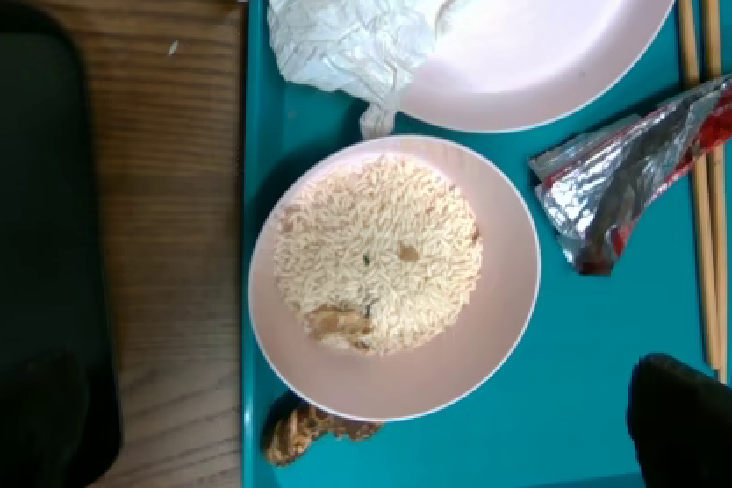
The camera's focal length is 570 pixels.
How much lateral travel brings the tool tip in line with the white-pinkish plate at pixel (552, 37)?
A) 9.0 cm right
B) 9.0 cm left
A
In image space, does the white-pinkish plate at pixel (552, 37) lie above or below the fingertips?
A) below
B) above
B
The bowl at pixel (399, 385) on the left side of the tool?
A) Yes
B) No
B
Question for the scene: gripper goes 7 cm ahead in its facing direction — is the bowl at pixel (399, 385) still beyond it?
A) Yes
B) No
A
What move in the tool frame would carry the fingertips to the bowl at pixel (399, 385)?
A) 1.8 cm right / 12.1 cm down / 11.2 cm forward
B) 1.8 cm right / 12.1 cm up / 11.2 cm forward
A
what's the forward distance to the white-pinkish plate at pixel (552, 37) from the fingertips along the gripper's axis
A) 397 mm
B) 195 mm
B
